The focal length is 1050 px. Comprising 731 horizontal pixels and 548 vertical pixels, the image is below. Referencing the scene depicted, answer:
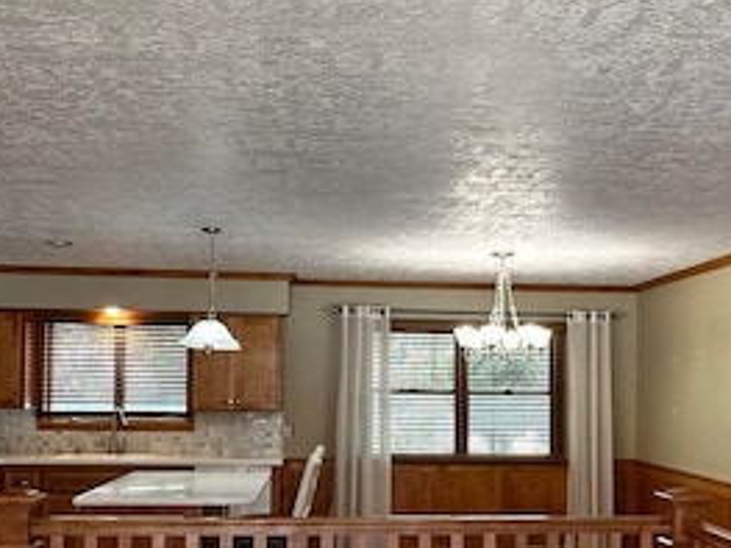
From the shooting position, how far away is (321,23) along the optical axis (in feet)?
8.51

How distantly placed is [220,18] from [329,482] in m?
5.99

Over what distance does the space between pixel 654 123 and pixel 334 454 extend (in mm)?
5193

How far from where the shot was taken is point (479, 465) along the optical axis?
8.20m

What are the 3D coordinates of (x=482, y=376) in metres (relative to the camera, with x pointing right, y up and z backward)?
(0.95, -0.84, -8.41)

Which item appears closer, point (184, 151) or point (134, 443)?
point (184, 151)

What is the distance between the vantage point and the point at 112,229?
19.6 ft

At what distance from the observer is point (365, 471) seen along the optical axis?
8.04 metres

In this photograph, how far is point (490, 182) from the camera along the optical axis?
4.40 meters

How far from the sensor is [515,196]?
4699 mm

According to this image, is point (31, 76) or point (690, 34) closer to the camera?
point (690, 34)

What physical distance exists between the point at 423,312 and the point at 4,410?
3.27m

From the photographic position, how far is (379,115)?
342cm

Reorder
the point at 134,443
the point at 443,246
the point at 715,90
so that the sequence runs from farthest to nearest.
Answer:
the point at 134,443
the point at 443,246
the point at 715,90

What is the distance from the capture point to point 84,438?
7952 mm

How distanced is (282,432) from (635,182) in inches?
178

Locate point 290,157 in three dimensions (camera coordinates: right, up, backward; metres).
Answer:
(-0.28, 0.43, -4.03)

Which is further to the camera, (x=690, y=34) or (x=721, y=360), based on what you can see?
(x=721, y=360)

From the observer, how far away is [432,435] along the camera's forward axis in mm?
8381

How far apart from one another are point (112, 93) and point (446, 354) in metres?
5.53

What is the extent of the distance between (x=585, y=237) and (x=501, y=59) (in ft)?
10.4

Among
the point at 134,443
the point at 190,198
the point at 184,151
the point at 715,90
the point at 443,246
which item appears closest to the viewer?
the point at 715,90

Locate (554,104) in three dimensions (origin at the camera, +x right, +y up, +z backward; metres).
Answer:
(0.58, 0.51, -3.22)
